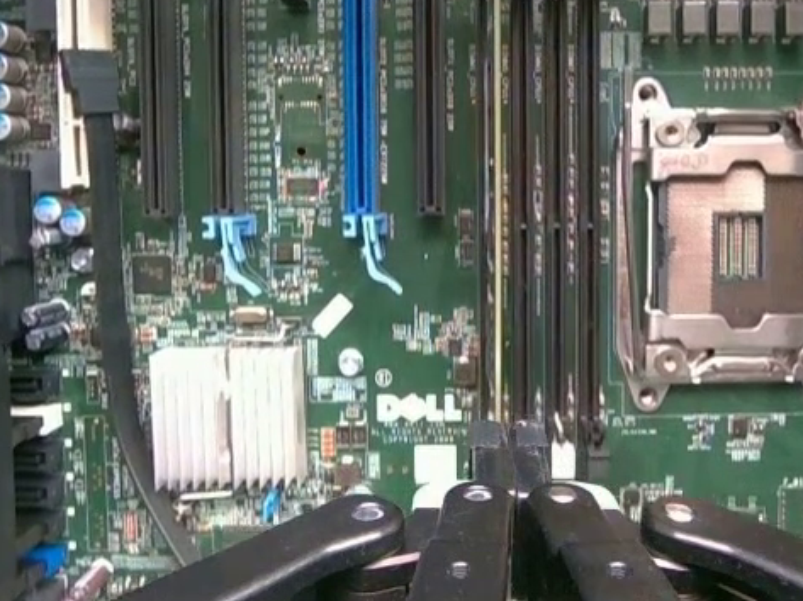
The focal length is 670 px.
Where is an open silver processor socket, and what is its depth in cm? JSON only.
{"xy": [739, 245], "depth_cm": 20.6}
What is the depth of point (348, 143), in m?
0.199
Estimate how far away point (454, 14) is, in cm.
20.5
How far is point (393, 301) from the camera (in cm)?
20.8
